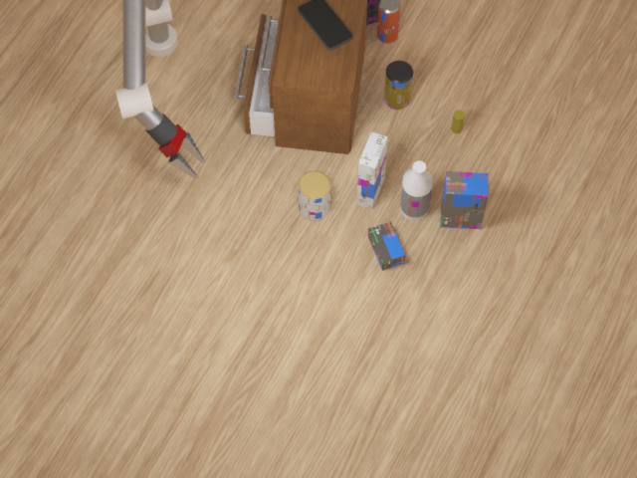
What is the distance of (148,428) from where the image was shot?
3047 mm

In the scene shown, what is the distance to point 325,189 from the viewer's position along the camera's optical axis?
3.193 meters

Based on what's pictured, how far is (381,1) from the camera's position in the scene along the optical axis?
3.406m

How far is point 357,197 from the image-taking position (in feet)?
10.731

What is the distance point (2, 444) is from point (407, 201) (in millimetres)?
1048

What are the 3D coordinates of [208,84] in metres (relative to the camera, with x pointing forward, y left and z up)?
(3.457, 0.271, 0.381)

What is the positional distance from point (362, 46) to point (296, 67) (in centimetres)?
26.0

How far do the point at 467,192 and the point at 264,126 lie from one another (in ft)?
1.745

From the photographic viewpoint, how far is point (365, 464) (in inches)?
118.45

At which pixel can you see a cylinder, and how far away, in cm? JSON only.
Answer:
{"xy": [458, 121], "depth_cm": 334.2}

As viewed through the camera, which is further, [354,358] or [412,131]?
[412,131]

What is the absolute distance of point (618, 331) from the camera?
3.150 metres

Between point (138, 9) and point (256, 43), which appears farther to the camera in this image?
point (256, 43)

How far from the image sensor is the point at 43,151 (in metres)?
3.369

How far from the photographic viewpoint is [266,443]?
3031 mm

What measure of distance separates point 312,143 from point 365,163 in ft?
0.823

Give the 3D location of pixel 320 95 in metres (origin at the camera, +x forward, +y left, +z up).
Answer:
(3.149, -0.006, 0.323)
